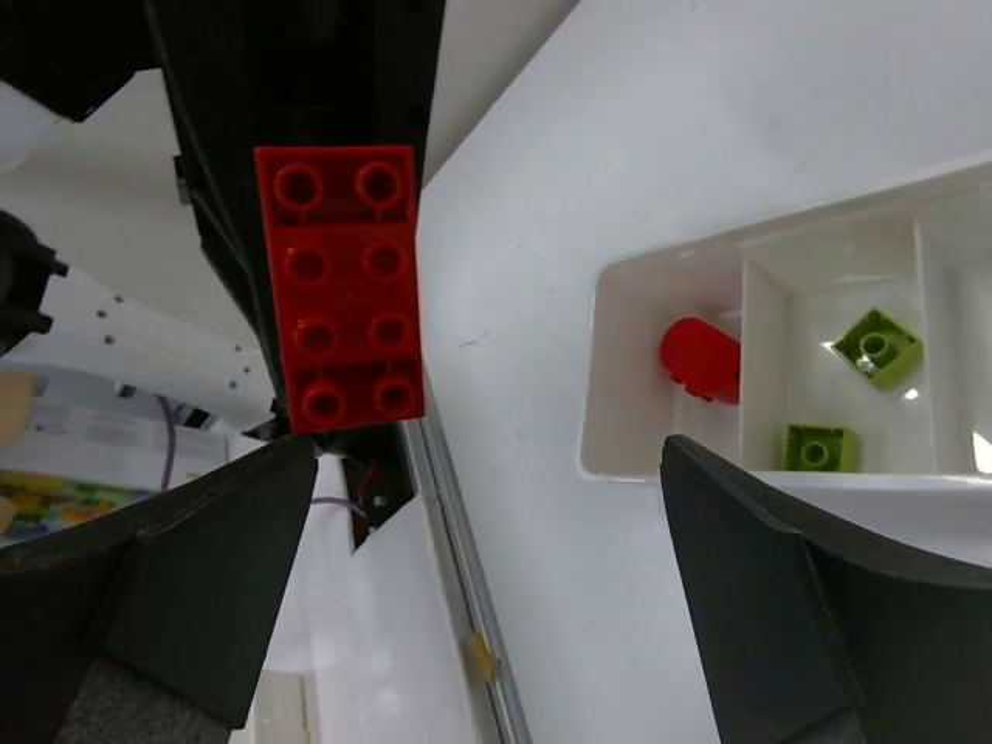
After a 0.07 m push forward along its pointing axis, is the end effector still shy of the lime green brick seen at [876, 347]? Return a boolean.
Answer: true
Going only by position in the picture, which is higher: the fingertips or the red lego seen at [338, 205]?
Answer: the red lego seen at [338, 205]
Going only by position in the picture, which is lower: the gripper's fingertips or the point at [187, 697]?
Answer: the point at [187, 697]
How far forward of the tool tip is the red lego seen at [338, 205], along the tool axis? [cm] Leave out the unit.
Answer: 2.5
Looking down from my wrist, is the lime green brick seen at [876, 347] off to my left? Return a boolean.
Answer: false
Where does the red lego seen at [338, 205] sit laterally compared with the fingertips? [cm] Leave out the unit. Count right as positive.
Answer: -3.0
